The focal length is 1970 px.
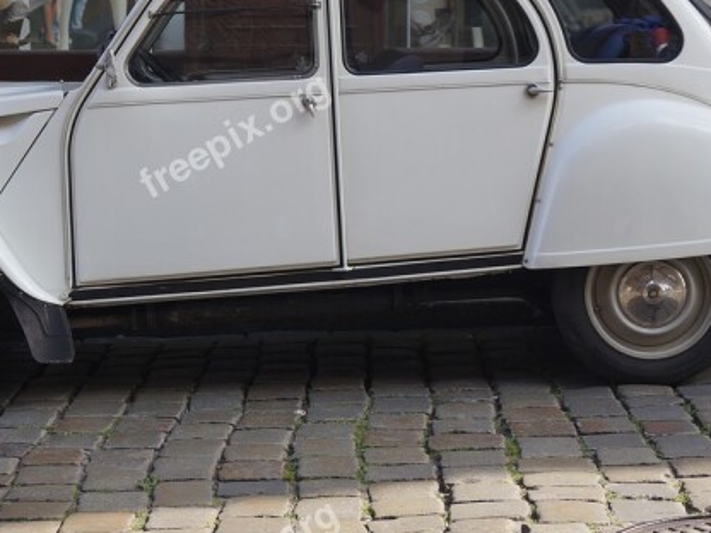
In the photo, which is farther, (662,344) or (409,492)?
(662,344)

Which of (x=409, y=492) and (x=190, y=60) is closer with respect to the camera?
(x=409, y=492)

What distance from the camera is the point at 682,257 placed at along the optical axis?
710cm

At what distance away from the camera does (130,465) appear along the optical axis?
6274mm

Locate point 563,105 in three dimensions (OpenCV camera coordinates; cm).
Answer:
(75, -58, 711)

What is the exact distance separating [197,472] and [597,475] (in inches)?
48.6

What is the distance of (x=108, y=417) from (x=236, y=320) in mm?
644

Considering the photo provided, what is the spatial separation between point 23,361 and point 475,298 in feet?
6.43

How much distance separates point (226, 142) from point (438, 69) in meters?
0.81

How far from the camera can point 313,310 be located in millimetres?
7213

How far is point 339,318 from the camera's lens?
24.9 ft

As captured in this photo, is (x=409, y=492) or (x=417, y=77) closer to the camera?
(x=409, y=492)

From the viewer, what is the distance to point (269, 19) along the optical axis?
7.11 m

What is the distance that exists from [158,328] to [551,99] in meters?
1.67

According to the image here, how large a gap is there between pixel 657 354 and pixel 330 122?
58.0 inches

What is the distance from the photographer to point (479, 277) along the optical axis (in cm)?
733

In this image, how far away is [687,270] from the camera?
23.7 feet

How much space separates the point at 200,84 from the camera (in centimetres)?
702

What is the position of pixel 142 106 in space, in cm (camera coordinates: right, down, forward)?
(-76, -57, 698)

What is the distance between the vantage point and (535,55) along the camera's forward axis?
712 cm

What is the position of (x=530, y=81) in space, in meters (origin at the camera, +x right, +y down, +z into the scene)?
(0.63, -0.67, 7.10)
